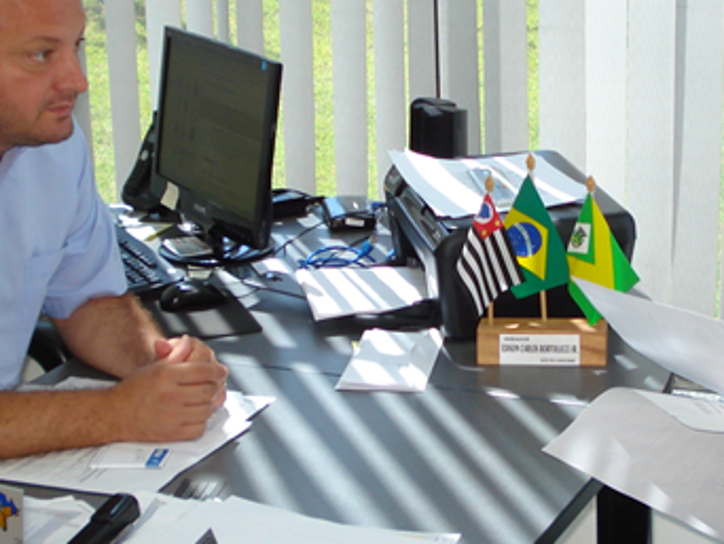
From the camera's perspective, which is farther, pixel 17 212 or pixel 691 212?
pixel 691 212

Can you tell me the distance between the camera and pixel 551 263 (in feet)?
6.80

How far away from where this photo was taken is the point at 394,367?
2.08m

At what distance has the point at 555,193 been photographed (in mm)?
2321

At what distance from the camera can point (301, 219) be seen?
9.49 feet

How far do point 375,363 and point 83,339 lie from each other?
0.48m

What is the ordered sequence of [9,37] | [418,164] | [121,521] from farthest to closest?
[418,164] > [9,37] > [121,521]

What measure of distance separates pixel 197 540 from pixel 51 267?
2.90ft

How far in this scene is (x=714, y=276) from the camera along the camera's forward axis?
2.82 meters

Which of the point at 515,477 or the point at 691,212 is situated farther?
the point at 691,212

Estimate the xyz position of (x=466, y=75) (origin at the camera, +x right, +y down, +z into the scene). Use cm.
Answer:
(22, -42, 298)

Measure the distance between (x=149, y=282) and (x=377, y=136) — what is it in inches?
31.1

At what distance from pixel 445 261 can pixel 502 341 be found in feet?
0.50

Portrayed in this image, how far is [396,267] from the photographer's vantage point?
8.06 feet

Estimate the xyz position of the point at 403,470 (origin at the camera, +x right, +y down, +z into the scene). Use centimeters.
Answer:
(5, 25, 175)

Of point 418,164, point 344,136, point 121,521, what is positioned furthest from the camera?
point 344,136

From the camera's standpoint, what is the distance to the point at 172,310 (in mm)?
2371

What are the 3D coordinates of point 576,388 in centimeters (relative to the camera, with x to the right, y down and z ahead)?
(31, 17, 201)

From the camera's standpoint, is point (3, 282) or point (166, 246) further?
point (166, 246)

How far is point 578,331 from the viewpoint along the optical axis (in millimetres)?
2085

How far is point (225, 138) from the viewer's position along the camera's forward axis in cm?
251

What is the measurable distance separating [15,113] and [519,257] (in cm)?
75

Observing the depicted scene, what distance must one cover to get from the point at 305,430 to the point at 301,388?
0.53 feet
